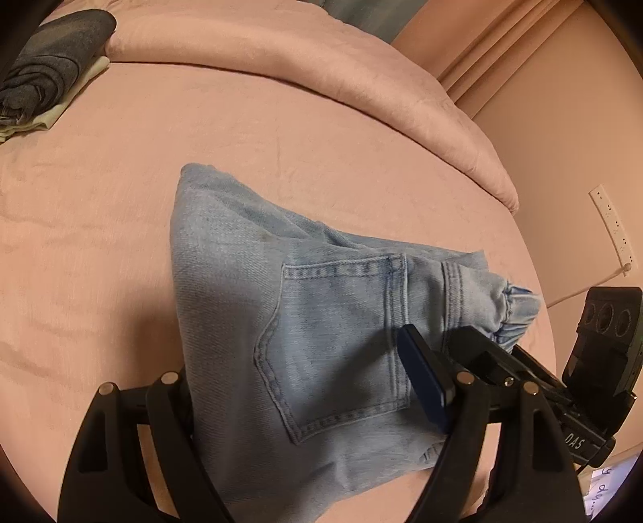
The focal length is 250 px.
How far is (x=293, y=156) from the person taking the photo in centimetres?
23.4

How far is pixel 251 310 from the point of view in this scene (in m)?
0.101

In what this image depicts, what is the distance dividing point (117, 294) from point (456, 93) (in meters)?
1.702

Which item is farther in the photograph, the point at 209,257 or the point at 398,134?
the point at 398,134

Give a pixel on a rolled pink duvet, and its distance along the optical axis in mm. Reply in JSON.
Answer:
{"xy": [322, 73], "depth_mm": 294}

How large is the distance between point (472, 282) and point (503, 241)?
16.65 inches

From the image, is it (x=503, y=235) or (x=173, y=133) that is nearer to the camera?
(x=173, y=133)

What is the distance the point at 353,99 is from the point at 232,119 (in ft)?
0.735

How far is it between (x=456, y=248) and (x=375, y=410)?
268 mm

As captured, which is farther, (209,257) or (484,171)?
(484,171)

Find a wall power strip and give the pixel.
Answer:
(611, 225)

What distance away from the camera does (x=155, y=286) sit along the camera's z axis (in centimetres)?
12.3

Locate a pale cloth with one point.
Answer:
(56,115)

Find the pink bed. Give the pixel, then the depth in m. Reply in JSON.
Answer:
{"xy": [201, 121], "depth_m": 0.199}

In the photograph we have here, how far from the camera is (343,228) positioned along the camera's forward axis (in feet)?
0.707

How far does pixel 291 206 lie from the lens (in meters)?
0.201

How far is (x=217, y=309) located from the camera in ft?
0.304

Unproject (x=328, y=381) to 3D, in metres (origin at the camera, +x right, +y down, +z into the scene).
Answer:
(0.003, 0.056, 0.110)

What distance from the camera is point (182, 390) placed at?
7.0 cm

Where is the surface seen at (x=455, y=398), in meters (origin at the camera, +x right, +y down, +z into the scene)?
(0.045, 0.045, 0.066)

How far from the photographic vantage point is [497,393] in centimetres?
7.7
